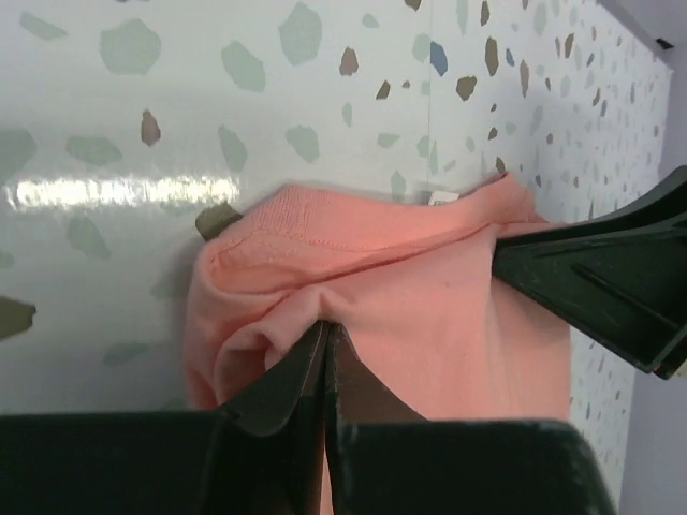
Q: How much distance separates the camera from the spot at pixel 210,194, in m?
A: around 0.123m
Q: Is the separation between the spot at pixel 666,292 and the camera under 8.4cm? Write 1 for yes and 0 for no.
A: 0
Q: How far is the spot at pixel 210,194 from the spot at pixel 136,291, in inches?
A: around 1.3in
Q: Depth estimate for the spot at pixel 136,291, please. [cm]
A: around 11.2cm
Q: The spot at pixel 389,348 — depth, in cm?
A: around 16.1cm
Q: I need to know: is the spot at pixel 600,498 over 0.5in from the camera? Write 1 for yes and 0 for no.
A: 1
